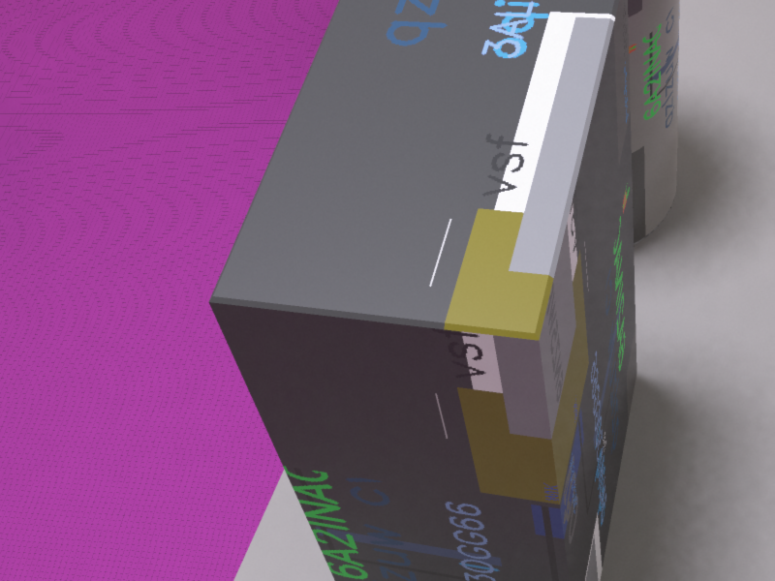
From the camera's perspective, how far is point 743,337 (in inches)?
14.85

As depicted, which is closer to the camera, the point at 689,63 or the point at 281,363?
the point at 281,363

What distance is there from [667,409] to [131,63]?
218.5 cm

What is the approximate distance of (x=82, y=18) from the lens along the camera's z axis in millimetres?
2536

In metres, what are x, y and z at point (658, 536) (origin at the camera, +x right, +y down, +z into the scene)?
(0.074, 0.067, 0.342)

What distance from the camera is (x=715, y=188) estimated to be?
1.362 feet

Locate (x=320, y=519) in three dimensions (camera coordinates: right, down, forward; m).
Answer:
(-0.015, 0.052, 0.284)

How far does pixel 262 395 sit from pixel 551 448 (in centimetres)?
5.7

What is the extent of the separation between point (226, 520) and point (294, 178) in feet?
5.143

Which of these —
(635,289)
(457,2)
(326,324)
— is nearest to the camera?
(326,324)

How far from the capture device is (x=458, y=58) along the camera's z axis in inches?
9.88

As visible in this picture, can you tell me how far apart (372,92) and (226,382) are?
1.681 metres

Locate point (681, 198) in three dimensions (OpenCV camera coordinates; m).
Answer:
(0.097, -0.031, 0.415)

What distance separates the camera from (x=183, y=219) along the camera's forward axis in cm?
213.4

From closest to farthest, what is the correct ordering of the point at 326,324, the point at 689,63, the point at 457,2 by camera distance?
the point at 326,324 → the point at 457,2 → the point at 689,63

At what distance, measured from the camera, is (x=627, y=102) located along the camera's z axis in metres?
0.285

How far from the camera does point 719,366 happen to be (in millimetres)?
372

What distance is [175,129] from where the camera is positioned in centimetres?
228.1

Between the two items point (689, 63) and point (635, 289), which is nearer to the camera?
point (635, 289)

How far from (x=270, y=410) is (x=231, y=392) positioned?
1660 millimetres

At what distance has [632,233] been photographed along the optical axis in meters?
0.323

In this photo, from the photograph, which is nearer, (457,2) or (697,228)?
(457,2)
